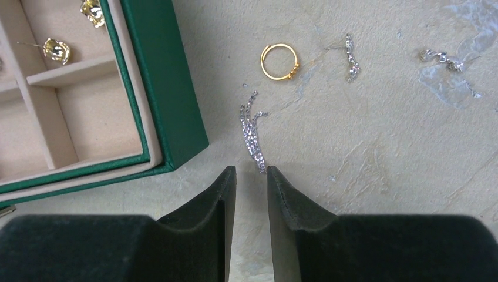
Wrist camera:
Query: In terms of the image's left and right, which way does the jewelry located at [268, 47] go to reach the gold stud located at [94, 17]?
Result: Left.
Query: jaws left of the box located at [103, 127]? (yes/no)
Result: No.
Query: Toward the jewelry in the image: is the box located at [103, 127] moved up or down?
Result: Up.
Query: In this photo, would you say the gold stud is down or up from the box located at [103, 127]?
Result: Up.
